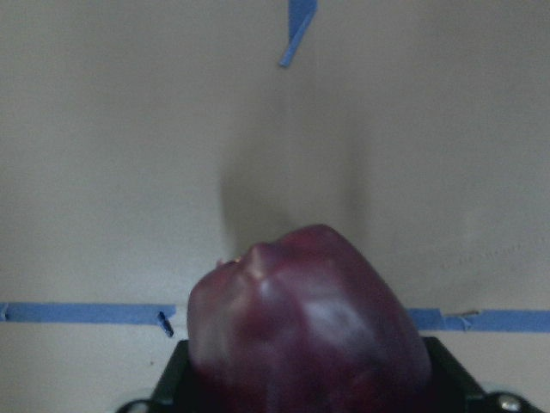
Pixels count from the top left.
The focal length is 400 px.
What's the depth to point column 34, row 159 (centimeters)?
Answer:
16.2
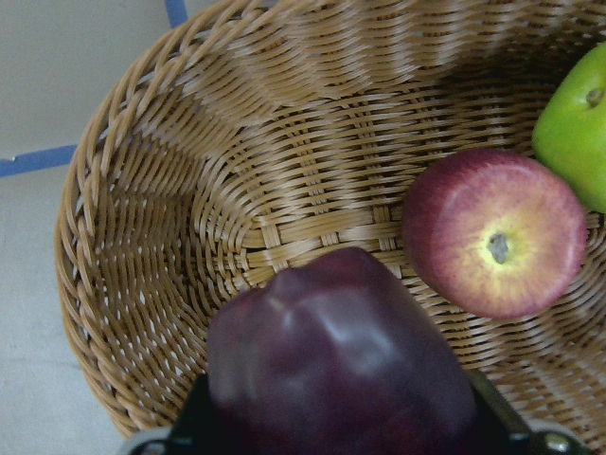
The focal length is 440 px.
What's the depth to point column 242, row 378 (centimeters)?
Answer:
12.8
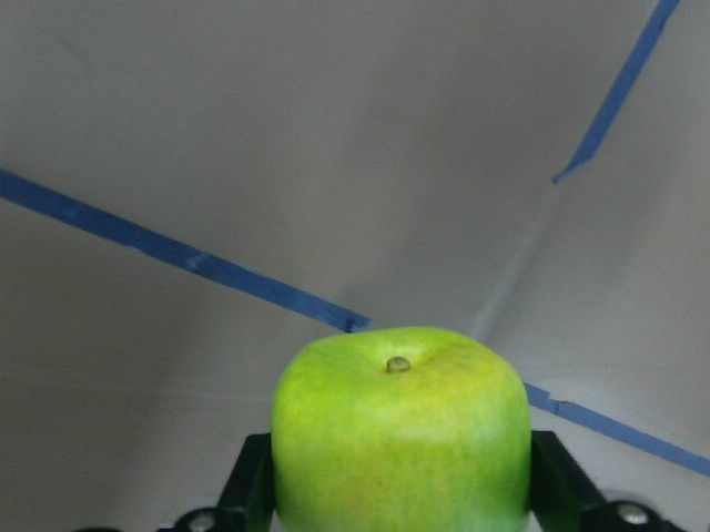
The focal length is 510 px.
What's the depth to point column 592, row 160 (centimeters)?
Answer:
24.4
